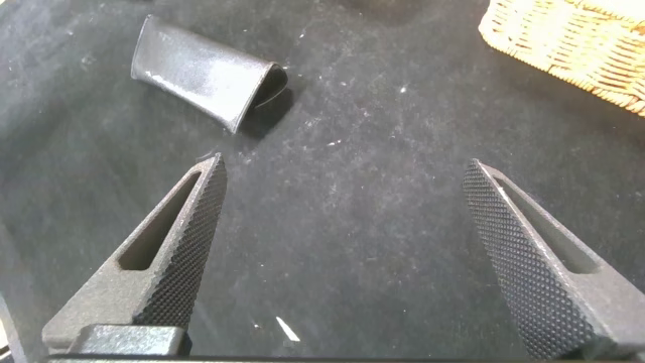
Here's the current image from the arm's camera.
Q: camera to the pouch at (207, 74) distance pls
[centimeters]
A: 29.7
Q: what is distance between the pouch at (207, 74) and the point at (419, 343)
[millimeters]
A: 276
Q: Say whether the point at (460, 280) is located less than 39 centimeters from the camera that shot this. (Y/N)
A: Y.
